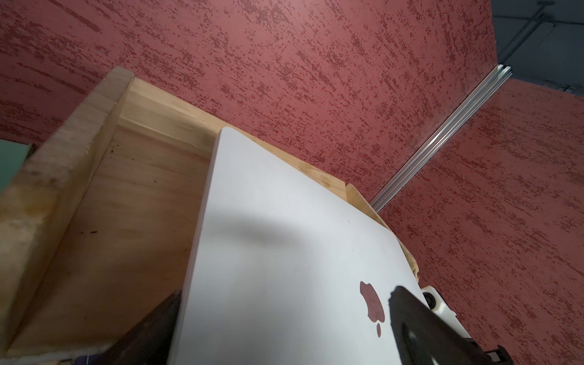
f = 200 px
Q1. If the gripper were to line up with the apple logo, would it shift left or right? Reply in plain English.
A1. Right, that's it.

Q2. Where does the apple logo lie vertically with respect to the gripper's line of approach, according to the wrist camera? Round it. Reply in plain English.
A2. Shift 3 inches down to line up.

